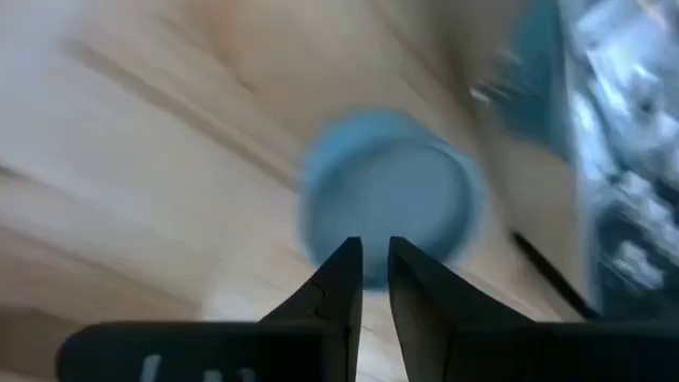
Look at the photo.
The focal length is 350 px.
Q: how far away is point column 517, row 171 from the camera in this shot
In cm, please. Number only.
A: 14.3
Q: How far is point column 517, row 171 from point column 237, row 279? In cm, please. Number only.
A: 13.3
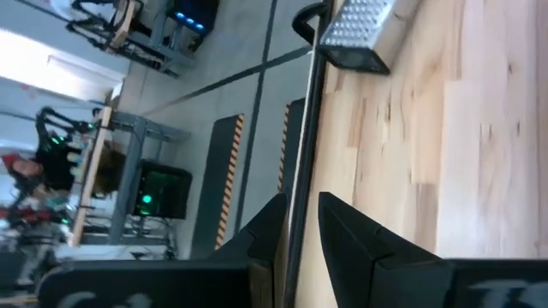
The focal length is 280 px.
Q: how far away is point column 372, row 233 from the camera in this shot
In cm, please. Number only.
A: 7.0
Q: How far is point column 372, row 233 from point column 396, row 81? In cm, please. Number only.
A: 44.9
